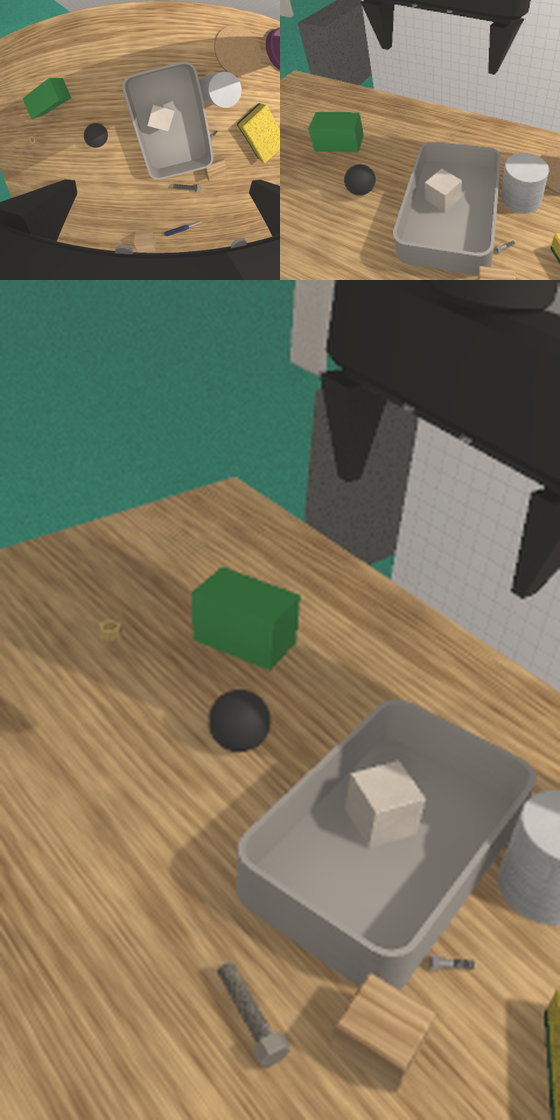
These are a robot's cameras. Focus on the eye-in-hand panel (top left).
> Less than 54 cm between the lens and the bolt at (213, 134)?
yes
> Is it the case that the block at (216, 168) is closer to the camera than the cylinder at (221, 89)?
no
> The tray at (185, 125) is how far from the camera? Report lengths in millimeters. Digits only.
295
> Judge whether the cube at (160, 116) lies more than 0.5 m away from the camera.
no
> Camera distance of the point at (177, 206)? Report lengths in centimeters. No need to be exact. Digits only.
36
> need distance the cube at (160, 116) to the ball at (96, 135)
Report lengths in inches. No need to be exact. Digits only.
4
